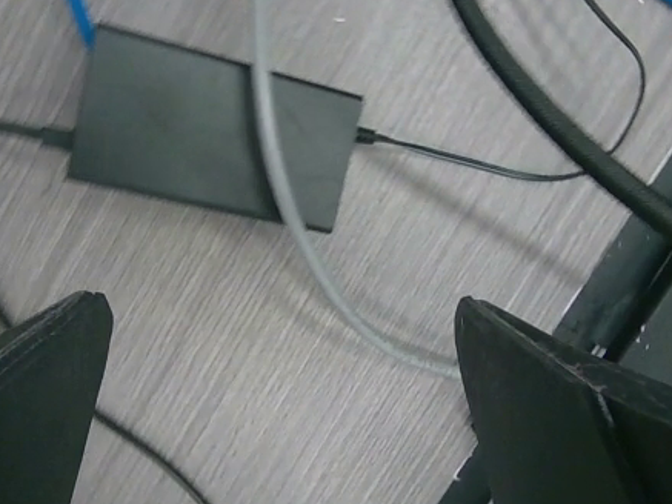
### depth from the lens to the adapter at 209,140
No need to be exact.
220 millimeters.

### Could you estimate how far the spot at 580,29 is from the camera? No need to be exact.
286 millimeters.

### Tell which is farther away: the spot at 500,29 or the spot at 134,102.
The spot at 500,29.

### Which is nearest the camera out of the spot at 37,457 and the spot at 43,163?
The spot at 37,457.

